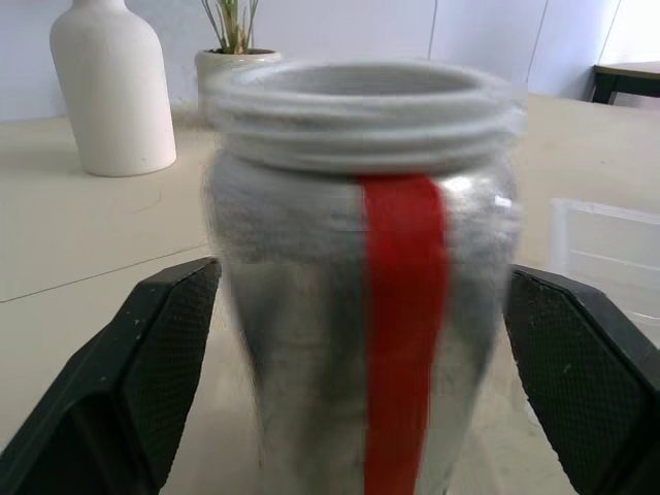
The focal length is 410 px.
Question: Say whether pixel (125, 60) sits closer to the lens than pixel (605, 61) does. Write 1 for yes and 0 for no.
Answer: 1

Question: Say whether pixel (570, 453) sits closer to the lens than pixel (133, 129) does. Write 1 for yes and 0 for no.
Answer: 1

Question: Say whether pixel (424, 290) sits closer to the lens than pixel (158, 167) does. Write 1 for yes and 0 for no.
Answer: 1

